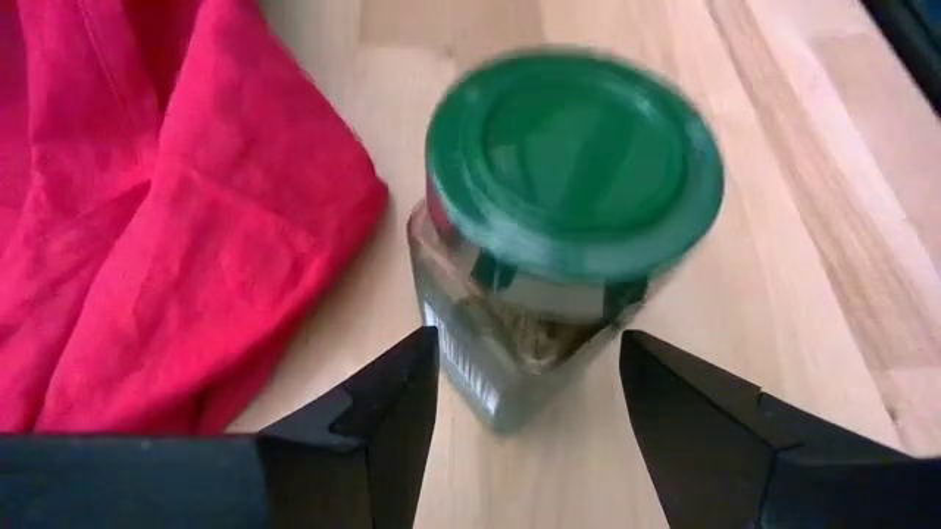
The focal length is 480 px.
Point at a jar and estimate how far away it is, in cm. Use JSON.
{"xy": [566, 207], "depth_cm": 6.4}
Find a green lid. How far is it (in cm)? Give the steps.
Location: (577, 166)
Opposite edges: (432, 125), (716, 209)
Size in the image = √((716 - 432)² + (209 - 125)²) = 296 px
Real size ≈ 4.2 cm
Distance = focal length · real size / size in the image = 480 · 4.2 / 296 = 6.8 cm
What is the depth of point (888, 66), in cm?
24.4
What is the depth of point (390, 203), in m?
0.192
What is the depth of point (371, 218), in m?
0.172
